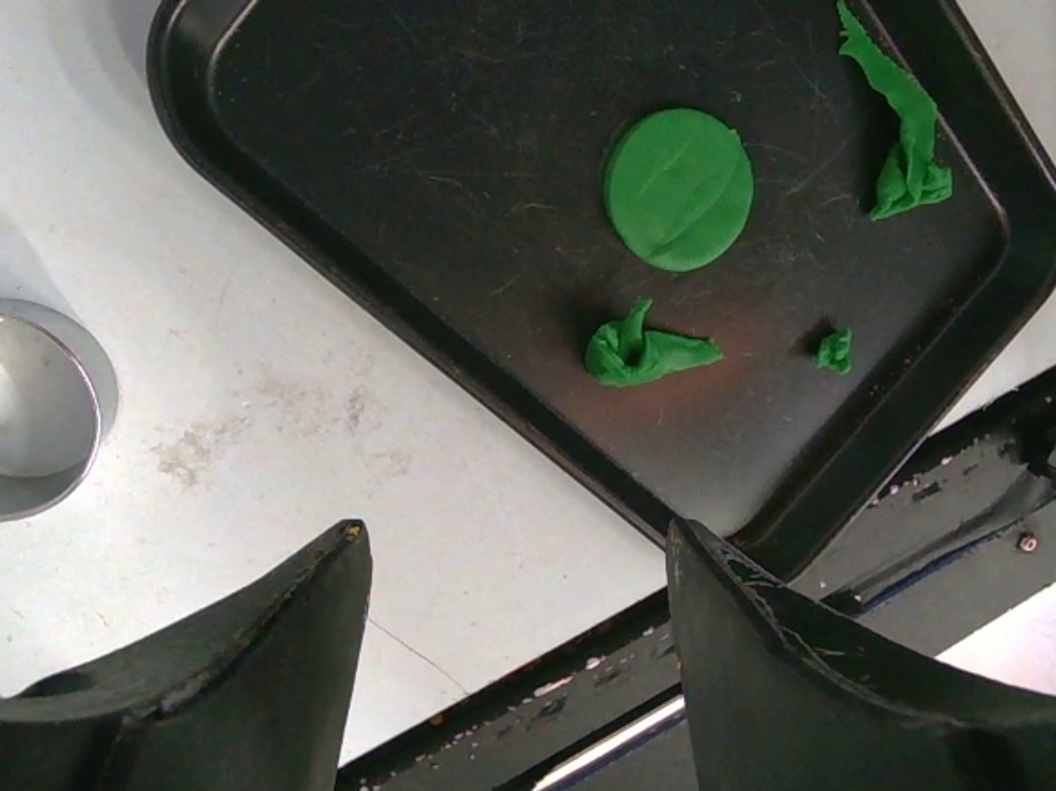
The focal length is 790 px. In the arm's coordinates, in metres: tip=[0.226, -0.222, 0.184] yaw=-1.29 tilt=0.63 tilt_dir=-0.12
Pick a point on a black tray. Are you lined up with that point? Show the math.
Black tray: at (402, 126)
Spot straight below the gripper: (396, 354)
Offset right in the picture ~ 0.005 m
Offset up in the picture ~ 0.085 m
Picture right, in the arm's axes = (cos(yaw), sin(yaw)) = (cos(-1.29), sin(-1.29)) = (0.277, -0.961)
Picture up, in the arm's axes = (-sin(yaw), cos(yaw)) = (0.961, 0.277)
Move = offset right * picture right + offset up * picture up = 0.005 * (0.277, -0.961) + 0.085 * (0.961, 0.277) = (0.083, 0.019) m
Goal = tip + move = (0.226, -0.222) + (0.083, 0.019) = (0.309, -0.203) m
Length of the move = sqrt(0.083**2 + 0.019**2) = 0.085 m
Lined up (within 0.02 m)? 0.085 >= 0.02, so no
